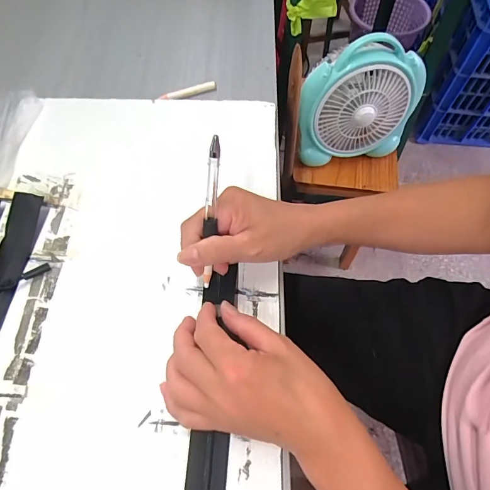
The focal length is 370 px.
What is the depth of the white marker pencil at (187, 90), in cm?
47.1
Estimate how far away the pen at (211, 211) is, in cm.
30.0
